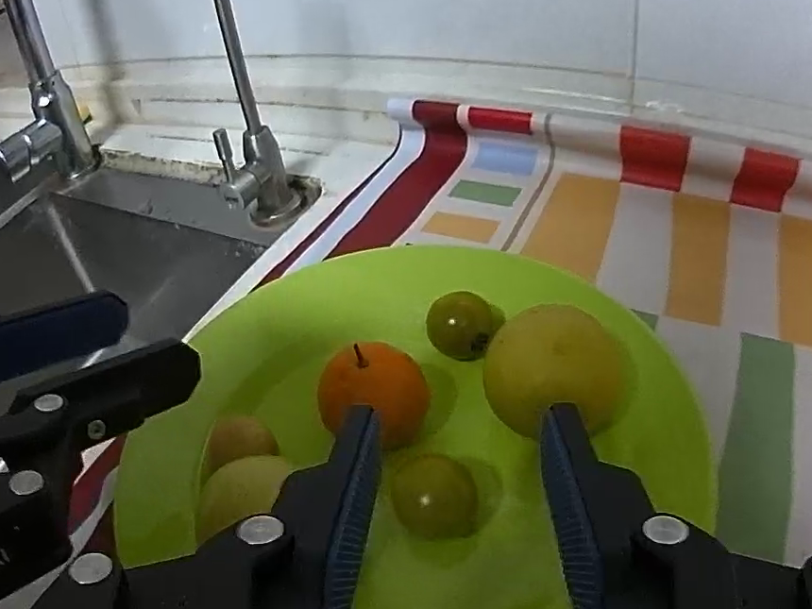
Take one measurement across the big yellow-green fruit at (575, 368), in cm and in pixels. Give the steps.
Real span ≈ 5.4 cm
Edges: (482, 376), (633, 364)
Span in the image = √((633 - 482)² + (376 - 364)²) = 151 px
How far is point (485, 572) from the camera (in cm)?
17.0
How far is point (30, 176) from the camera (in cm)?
50.1
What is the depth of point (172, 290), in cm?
33.5
